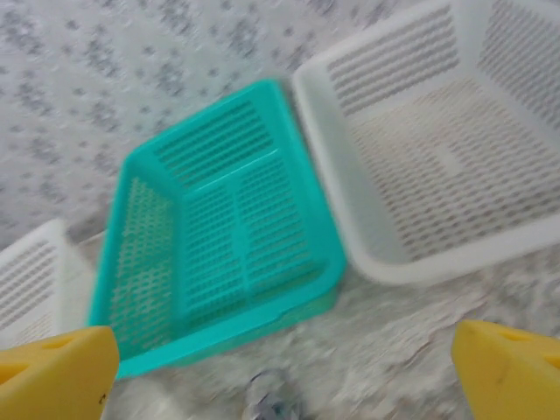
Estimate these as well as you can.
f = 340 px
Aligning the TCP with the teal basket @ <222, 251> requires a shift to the left.
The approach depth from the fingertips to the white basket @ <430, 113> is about 38.8 centimeters.
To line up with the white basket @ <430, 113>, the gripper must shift right.
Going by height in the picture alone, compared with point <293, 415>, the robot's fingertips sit higher.
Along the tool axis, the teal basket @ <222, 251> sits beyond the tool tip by 32.2 centimeters.
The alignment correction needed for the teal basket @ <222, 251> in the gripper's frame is 7.8 centimeters left and 17.3 centimeters down.
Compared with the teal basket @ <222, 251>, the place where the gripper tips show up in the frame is lower.
